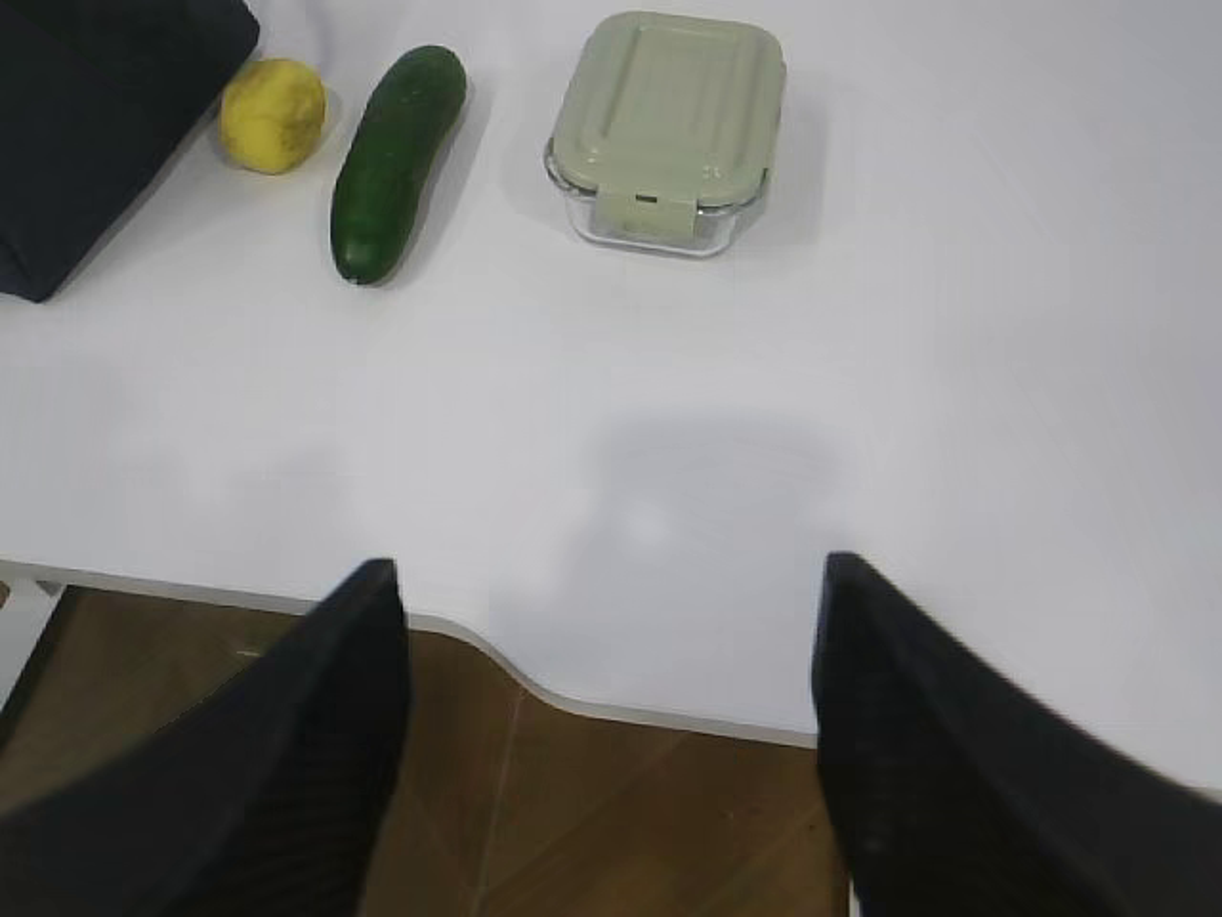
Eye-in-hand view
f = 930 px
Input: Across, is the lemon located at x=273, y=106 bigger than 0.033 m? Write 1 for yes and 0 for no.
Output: 1
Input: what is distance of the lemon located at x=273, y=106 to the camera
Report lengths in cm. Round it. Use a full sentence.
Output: The depth of the lemon located at x=273, y=106 is 48 cm.
